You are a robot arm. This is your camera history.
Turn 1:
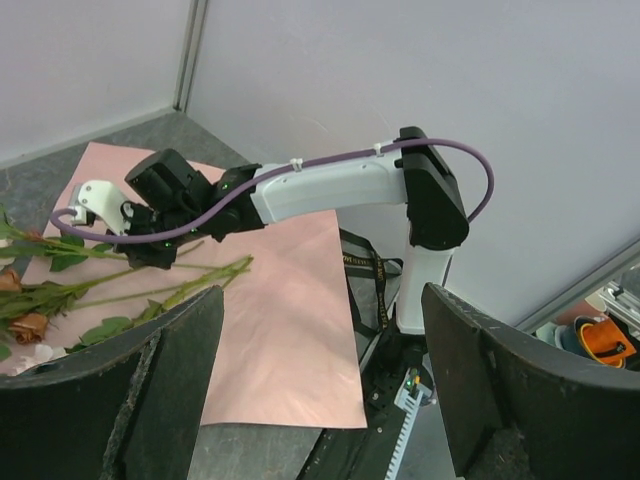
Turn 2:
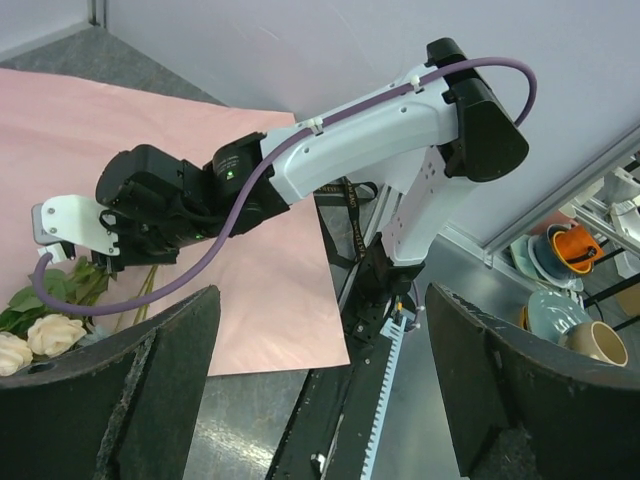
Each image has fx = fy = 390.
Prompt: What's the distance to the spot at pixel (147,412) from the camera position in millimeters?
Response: ~88 millimetres

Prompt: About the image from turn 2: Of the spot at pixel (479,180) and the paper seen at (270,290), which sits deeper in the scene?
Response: the paper seen at (270,290)

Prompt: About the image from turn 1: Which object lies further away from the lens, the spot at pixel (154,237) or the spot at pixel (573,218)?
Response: the spot at pixel (573,218)

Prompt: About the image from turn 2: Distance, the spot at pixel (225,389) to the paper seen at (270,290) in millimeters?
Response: ~163 millimetres

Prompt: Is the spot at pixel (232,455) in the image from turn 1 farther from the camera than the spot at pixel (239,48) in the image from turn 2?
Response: no

